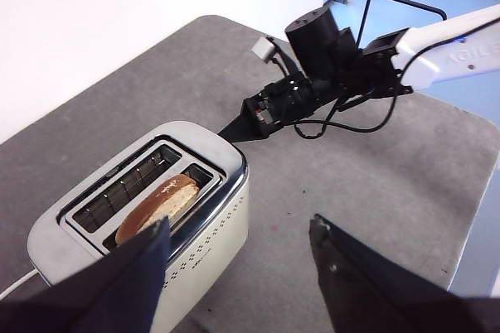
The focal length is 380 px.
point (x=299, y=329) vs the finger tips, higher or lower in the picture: Lower.
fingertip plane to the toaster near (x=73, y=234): 24.2 cm.
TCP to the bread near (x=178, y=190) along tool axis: 24.0 cm.
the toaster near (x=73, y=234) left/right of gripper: Left.
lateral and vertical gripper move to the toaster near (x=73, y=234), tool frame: Left: 18.0 cm, down: 15.3 cm.
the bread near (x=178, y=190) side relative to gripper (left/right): Left.
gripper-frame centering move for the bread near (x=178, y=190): Left: 6.5 cm, down: 10.1 cm.
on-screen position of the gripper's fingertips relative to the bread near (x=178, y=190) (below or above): Below.
